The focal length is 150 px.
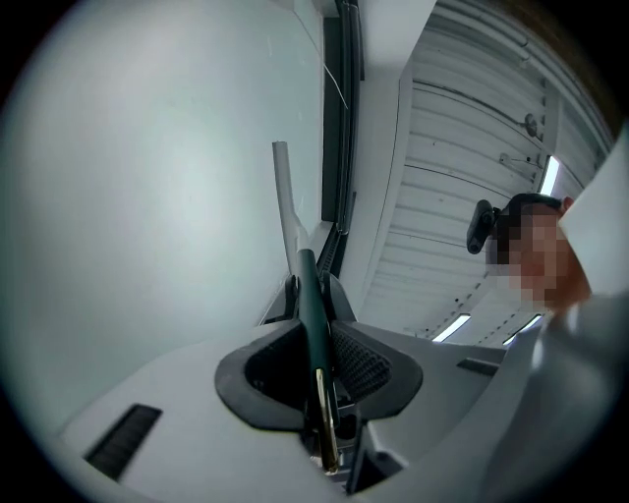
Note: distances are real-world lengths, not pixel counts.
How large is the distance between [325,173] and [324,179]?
21 millimetres

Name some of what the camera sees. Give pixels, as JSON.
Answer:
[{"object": "green handle", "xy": [313, 315]}, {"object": "glass", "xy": [146, 196]}]

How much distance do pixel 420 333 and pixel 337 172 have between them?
10.960ft

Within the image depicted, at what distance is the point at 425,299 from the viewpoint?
73.01 inches

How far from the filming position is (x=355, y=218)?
1316 mm

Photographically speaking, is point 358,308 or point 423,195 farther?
point 358,308

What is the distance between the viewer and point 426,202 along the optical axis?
1.226 meters

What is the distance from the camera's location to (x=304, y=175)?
1.178 ft

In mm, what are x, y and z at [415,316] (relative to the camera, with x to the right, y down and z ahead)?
(1693, 1141, 2118)

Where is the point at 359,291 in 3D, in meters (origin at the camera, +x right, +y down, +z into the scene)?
(0.572, 0.545, 1.866)

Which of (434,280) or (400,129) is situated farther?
(434,280)

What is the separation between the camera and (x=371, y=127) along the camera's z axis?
0.852 m

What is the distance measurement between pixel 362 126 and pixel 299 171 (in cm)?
97.0

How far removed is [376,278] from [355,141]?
5.902 ft

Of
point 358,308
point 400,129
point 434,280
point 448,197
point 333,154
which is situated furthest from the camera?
point 358,308

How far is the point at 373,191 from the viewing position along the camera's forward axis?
1135 mm

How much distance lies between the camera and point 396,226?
56.99 inches

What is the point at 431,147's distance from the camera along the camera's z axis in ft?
3.119
